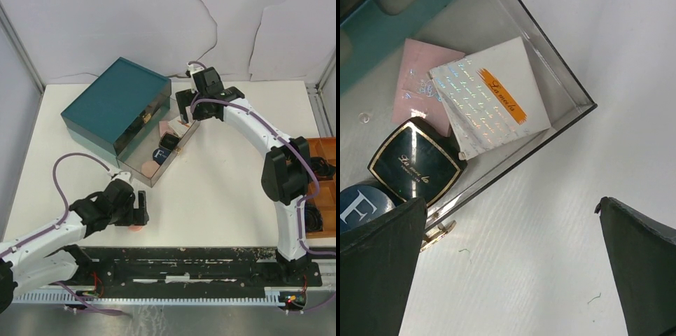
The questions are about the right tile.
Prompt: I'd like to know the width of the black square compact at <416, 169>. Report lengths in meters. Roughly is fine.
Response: Around 0.07 meters across.

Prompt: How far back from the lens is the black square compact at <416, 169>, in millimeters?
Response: About 255 millimeters.

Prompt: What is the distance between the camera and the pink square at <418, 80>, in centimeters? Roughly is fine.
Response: The camera is 26 centimeters from the pink square at <418, 80>.

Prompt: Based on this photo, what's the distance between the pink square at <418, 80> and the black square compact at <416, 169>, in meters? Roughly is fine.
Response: They're about 0.08 meters apart.

